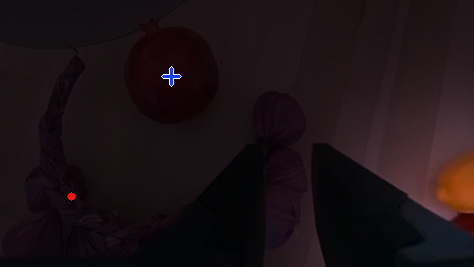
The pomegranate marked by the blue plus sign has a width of 0.079 m.
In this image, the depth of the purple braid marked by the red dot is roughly 0.336 m.
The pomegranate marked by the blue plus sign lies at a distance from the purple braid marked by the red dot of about 0.125 m.
